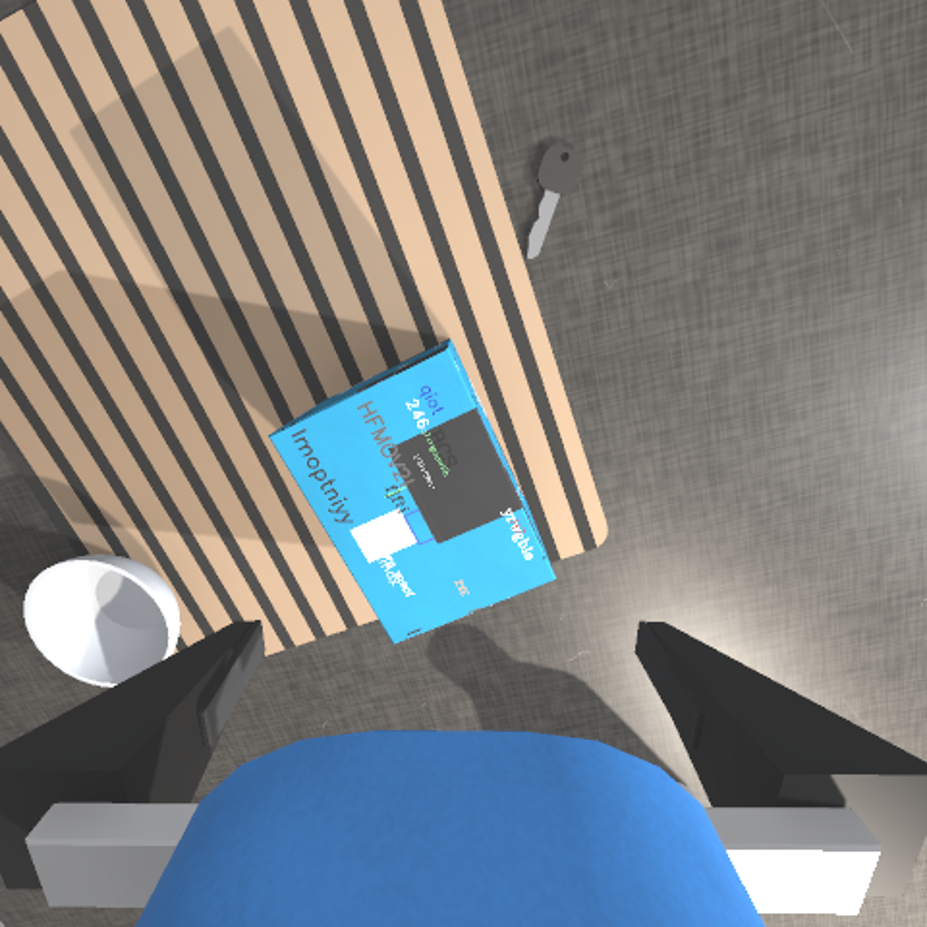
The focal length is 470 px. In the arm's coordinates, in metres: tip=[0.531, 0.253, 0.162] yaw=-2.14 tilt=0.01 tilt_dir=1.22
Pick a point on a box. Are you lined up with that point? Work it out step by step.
Box: at (416, 493)
Where the gripper would land: (451, 515)
Offset right in the image ~ -0.015 m
Offset up in the image ~ 0.010 m
Image right, in the arm's axes = (cos(yaw), sin(yaw)) = (cos(-2.14), sin(-2.14)) = (-0.539, -0.842)
Image up, in the arm's axes = (-sin(yaw), cos(yaw)) = (0.842, -0.539)
Move = offset right * image right + offset up * image up = -0.015 * (-0.539, -0.842) + 0.010 * (0.842, -0.539) = (0.017, 0.007) m
Target = tip + move = (0.531, 0.253) + (0.017, 0.007) = (0.548, 0.260) m
Length of the move = sqrt(0.017**2 + 0.007**2) = 0.018 m
Lined up (within 0.02 m)? 0.018 < 0.02, so yes
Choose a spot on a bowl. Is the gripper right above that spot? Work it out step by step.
Bowl: at (101, 618)
Where the gripper would land: (451, 515)
Offset right in the image ~ -0.225 m
Offset up in the image ~ -0.108 m
Image right, in the arm's axes = (cos(yaw), sin(yaw)) = (cos(-2.14), sin(-2.14)) = (-0.539, -0.842)
Image up, in the arm's axes = (-sin(yaw), cos(yaw)) = (0.842, -0.539)
Move = offset right * image right + offset up * image up = -0.225 * (-0.539, -0.842) + (-0.108) * (0.842, -0.539) = (0.030, 0.248) m
Target = tip + move = (0.531, 0.253) + (0.030, 0.248) = (0.561, 0.501) m
Length of the move = sqrt(0.030**2 + 0.248**2) = 0.250 m
Lined up (within 0.02 m)? 0.250 >= 0.02, so no
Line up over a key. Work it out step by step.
Key: at (553, 186)
Where the gripper would land: (451, 515)
Offset right in the image ~ 0.048 m
Offset up in the image ~ 0.136 m
Image right, in the arm's axes = (cos(yaw), sin(yaw)) = (cos(-2.14), sin(-2.14)) = (-0.539, -0.842)
Image up, in the arm's axes = (-sin(yaw), cos(yaw)) = (0.842, -0.539)
Move = offset right * image right + offset up * image up = 0.048 * (-0.539, -0.842) + 0.136 * (0.842, -0.539) = (0.089, -0.114) m
Target = tip + move = (0.531, 0.253) + (0.089, -0.114) = (0.620, 0.139) m
Length of the move = sqrt(0.089**2 + (-0.114)**2) = 0.145 m
Lined up already (within 0.02 m)? 0.145 >= 0.02, so no
